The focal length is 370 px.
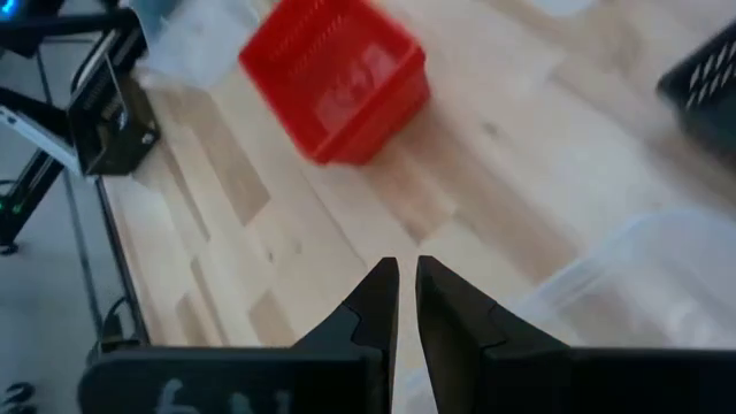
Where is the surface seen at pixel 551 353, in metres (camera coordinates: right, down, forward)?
(0.020, 0.016, 0.042)

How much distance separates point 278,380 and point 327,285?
301mm

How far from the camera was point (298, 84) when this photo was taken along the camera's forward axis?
1.253 feet

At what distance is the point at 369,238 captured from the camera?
318 mm

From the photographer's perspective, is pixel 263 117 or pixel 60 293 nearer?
pixel 263 117

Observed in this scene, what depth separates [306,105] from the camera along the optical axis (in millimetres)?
371

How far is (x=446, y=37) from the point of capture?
32.1 cm

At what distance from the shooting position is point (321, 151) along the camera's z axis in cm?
26.7

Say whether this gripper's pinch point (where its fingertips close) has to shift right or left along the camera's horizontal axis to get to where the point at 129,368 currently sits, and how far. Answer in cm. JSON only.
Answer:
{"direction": "left", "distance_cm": 3.3}

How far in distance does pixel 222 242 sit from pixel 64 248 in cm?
271.3

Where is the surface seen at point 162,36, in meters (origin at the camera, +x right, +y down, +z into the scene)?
(-0.324, -0.271, 0.575)

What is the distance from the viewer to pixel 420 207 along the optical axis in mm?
301

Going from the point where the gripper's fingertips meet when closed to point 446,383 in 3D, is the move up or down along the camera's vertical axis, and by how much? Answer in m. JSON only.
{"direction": "down", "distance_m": 0.018}

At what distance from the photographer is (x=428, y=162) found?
305 mm

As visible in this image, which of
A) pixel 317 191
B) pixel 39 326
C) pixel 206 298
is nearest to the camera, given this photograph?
pixel 317 191

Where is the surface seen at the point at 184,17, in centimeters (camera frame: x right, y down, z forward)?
(-28.2, -29.1, 56.0)

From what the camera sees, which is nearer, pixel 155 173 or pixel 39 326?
pixel 155 173

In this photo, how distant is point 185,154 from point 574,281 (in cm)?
45.8

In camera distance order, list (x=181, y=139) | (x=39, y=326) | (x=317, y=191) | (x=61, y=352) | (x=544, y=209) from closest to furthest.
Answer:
(x=544, y=209)
(x=317, y=191)
(x=181, y=139)
(x=61, y=352)
(x=39, y=326)

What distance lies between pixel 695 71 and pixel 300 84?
311 millimetres

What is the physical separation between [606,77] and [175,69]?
0.543 meters

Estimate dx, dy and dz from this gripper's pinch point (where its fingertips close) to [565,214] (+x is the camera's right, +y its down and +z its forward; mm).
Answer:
(118, -16, 138)

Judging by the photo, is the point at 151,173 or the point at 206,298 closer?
the point at 206,298

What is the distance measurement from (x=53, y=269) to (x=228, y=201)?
280.5cm

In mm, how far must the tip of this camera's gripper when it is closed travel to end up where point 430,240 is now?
185

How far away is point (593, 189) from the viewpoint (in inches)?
9.52

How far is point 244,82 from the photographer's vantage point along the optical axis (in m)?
0.450
